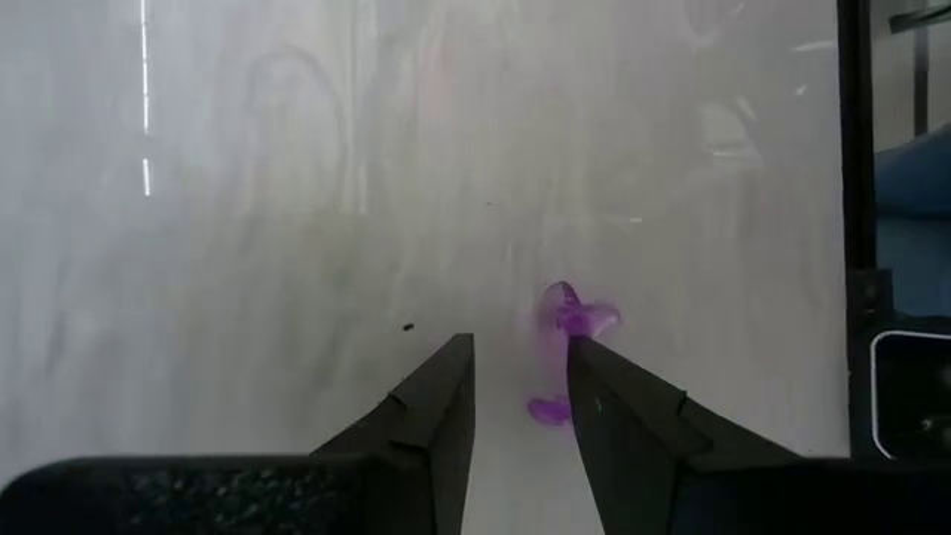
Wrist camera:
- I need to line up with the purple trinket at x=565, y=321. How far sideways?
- right: 12 mm
